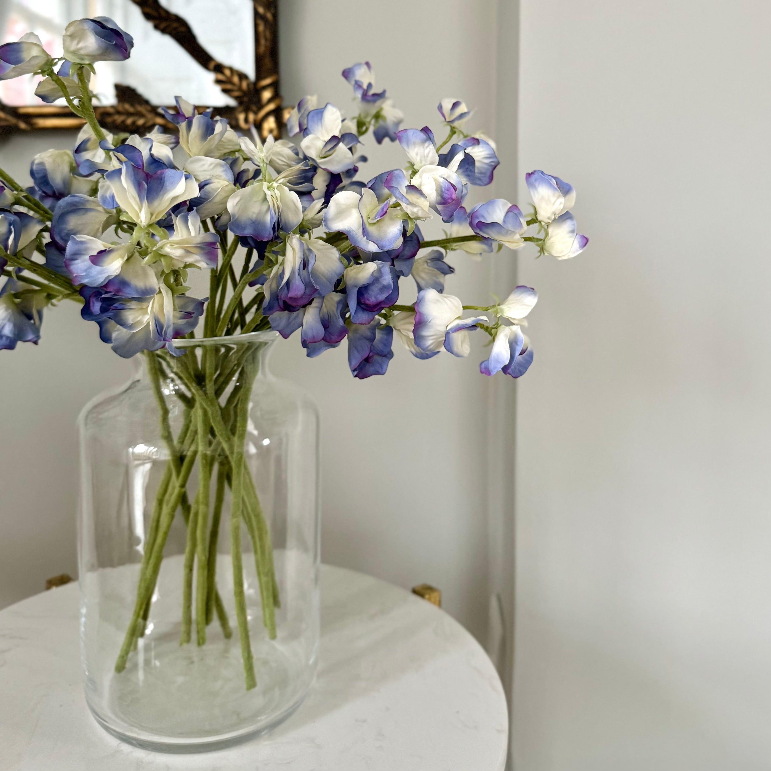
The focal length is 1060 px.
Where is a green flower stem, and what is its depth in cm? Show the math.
Position in the image: (237, 543)
Edge pixels: (247, 365), (247, 689)
Size in the image = 689 − 365 = 324 px
Real size ≈ 24.1 cm
Depth = focal length × real size ÷ size in the image = 1060 × 24.1 ÷ 324 = 78.8 cm
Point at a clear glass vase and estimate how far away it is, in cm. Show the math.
Position in the image: (199, 548)
Edge pixels: (190, 748), (211, 338)
Size in the image = √((211 − 190)² + (748 − 338)²) = 411 px
Real size ≈ 31.0 cm
Depth = focal length × real size ÷ size in the image = 1060 × 31.0 ÷ 411 = 80.0 cm
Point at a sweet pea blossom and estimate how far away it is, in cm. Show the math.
Position in the image: (142, 318)
Edge pixels: (82, 315), (197, 321)
Size in the image = √((197 − 82)² + (321 − 315)²) = 115 px
Real size ≈ 6.9 cm
Depth = focal length × real size ÷ size in the image = 1060 × 6.9 ÷ 115 = 63.6 cm
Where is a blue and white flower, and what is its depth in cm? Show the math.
Position in the image: (149, 191)
Edge pixels: (110, 190), (197, 192)
Size in the image = √((197 − 110)² + (192 − 190)²) = 87 px
Real size ≈ 5.0 cm
Depth = focal length × real size ÷ size in the image = 1060 × 5.0 ÷ 87 = 60.9 cm
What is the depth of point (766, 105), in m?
0.926
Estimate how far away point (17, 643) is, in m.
0.917
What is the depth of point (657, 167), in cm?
98.7
